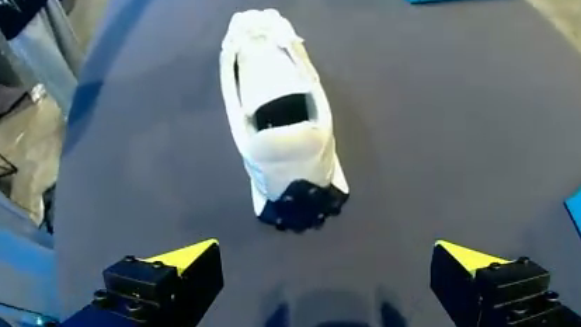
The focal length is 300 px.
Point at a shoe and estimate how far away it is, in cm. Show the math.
Position in the image: (275, 101)
Opposite edges: (232, 130), (329, 106)
Size in pixels = sqrt((329 - 232)^2 + (130 - 106)^2) = 100 px
Physical size: about 8.3 cm
Depth = focal length * physical size / size in pixels = 300 * 8.3 / 100 = 24.9 cm
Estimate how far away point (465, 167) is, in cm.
30.9
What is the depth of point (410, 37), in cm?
42.8
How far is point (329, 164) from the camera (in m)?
0.240
